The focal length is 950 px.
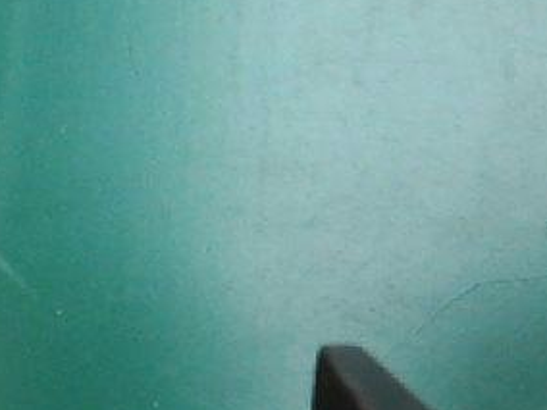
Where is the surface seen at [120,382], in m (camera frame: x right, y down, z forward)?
(-0.045, 0.052, 0.278)

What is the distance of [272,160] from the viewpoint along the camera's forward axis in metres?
0.289

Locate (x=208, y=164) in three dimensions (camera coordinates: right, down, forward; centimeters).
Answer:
(-1.9, -1.2, 28.7)

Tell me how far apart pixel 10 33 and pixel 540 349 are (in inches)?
7.18

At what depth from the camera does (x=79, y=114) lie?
0.934ft

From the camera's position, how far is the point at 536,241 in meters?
0.294

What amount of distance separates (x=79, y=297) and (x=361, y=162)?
93 mm

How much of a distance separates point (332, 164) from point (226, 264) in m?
0.044

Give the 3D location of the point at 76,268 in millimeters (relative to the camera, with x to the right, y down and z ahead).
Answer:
(-59, 19, 280)

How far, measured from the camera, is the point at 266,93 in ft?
0.955

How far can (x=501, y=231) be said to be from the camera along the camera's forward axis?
293 mm

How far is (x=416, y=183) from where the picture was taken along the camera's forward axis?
0.292m

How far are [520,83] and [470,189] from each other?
0.117 feet

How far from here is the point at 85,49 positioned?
11.30 inches

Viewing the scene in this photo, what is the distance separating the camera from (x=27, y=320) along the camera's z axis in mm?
277

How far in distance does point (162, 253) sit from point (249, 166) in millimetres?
37

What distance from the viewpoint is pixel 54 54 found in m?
0.286

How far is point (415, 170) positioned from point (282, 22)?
6.0 centimetres
